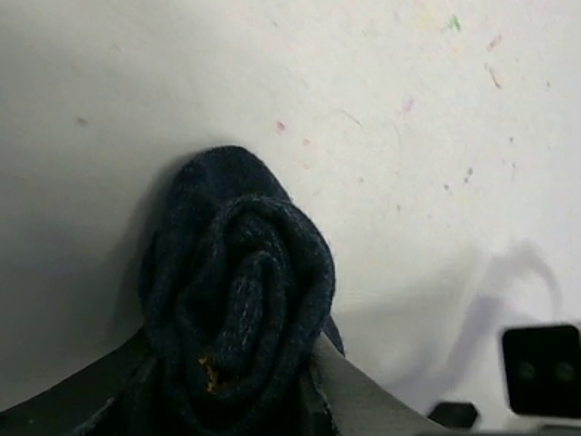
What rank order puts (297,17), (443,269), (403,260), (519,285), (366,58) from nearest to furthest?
1. (297,17)
2. (366,58)
3. (403,260)
4. (443,269)
5. (519,285)

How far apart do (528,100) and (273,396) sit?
202 mm

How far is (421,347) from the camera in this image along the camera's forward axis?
0.275 m

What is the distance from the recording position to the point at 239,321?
10.8 centimetres

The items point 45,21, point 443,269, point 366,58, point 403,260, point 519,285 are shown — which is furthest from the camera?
point 519,285

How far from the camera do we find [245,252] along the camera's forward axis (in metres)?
0.117

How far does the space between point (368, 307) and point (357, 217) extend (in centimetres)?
4.5

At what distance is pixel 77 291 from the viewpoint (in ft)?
0.412

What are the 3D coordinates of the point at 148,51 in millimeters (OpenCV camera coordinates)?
(-29, -34, 118)

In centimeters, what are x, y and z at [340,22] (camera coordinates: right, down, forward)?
(1.3, -5.1, 15.6)

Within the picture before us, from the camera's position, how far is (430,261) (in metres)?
0.247

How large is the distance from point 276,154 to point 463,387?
0.244 meters

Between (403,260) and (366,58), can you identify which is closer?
(366,58)

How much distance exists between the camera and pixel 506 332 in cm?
26.9

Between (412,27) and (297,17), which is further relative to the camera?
(412,27)

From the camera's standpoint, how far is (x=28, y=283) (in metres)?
0.116

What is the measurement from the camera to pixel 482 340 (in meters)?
0.334

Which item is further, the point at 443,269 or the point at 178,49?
the point at 443,269

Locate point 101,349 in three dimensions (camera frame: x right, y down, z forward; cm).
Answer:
(-4.6, 3.2, 13.6)

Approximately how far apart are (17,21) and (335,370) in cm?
8.1

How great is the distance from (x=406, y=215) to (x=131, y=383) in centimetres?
14.9

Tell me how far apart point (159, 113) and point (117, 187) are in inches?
0.72

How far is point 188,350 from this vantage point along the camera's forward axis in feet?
0.360
